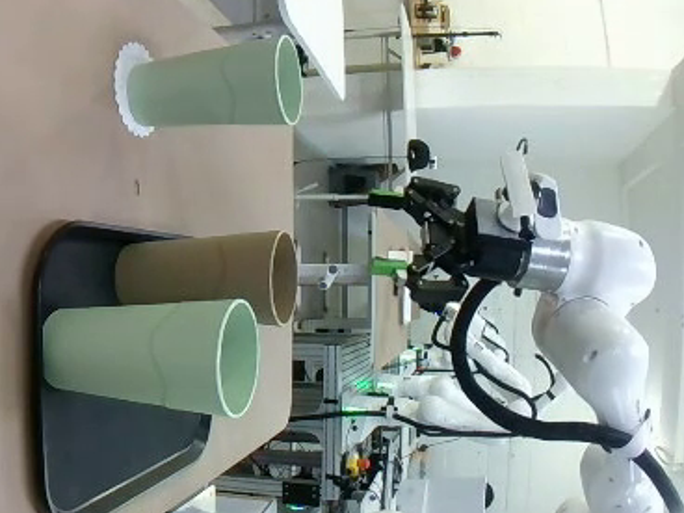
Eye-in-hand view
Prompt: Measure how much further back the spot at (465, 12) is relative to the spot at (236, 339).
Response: approximately 364.3cm

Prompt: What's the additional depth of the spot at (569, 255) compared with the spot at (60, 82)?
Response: approximately 20.8cm

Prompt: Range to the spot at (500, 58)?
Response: approximately 409.9cm

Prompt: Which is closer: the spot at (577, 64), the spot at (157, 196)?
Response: the spot at (157, 196)

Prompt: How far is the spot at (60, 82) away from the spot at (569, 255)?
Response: approximately 52.4cm

